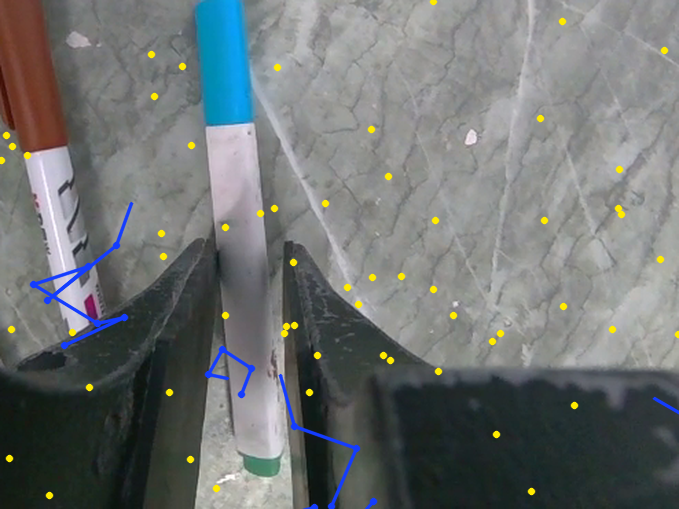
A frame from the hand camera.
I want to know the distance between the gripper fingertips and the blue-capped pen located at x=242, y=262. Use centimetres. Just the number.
0.3

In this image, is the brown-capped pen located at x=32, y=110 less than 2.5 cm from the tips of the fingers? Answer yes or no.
no

